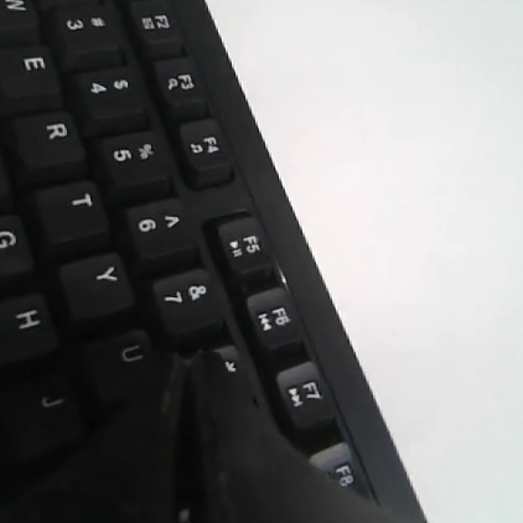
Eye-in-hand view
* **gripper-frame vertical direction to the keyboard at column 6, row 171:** Up.
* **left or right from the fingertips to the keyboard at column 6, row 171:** Left.
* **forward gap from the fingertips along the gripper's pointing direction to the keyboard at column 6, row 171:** 4 centimetres.
